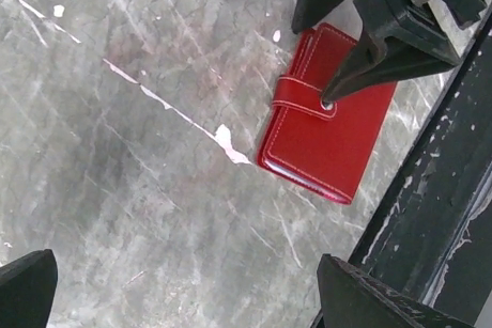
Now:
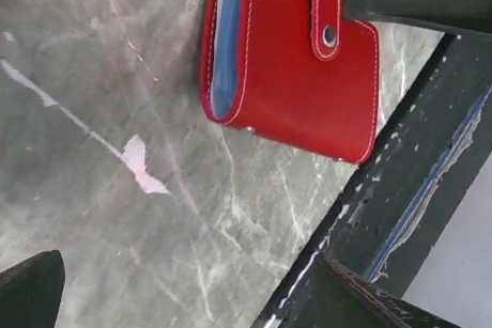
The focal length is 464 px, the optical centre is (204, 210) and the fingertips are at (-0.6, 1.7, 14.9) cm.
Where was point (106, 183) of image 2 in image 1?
[206, 155]
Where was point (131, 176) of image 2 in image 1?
[222, 151]
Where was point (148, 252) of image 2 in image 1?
[241, 206]
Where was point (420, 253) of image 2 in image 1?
out of view
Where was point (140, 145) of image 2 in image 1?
[226, 131]
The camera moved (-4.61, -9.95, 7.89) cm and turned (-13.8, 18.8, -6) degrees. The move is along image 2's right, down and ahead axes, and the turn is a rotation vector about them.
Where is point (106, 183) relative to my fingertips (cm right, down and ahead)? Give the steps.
Same point in image 1: (206, 155)
Lens distortion: small
With the camera's turn undone = (206, 155) rotated by (13.8, -18.8, 6) degrees = (56, 21)
Parallax in y = 21 - 183 = -162 px
Pixels from centre = 21 - 210 = -189 px
Depth = (focal length * move down - pixels from centre * move ahead) / parallax = (464 * (-9.95) - (-189) * 7.89) / (-162) = (-4616.8 - (-1491.21)) / (-162) = -3125.59 / (-162) = 19.3 cm
Right of the camera = (x - centre x) * depth / focal length = (106 - 204) * 19.3 / 464 = -4.1 cm
Down from the camera = (y - centre y) * depth / focal length = (183 - 210) * 19.3 / 464 = -1.1 cm
Offset = (right, down, depth) - fingertips = (-4.1, -1.1, 19.3) - (-0.6, 1.7, 14.9) = (-3.5, -2.8, 4.4) cm
If I closed now, would that point be between the fingertips? no
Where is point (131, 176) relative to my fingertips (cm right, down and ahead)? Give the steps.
Same point in image 1: (222, 151)
Lens distortion: small
With the camera's turn undone = (222, 151) rotated by (13.8, -18.8, 6) degrees = (75, 19)
Parallax in y = 19 - 176 = -157 px
Pixels from centre = 19 - 210 = -191 px
Depth = (focal length * move down - pixels from centre * move ahead) / parallax = (464 * (-9.95) - (-191) * 7.89) / (-157) = (-4616.8 - (-1506.99)) / (-157) = -3109.81 / (-157) = 19.8 cm
Right of the camera = (x - centre x) * depth / focal length = (131 - 204) * 19.8 / 464 = -3.1 cm
Down from the camera = (y - centre y) * depth / focal length = (176 - 210) * 19.8 / 464 = -1.5 cm
Offset = (right, down, depth) - fingertips = (-3.1, -1.5, 19.8) - (-0.6, 1.7, 14.9) = (-2.5, -3.2, 4.9) cm
If I closed now, would that point be between the fingertips? no
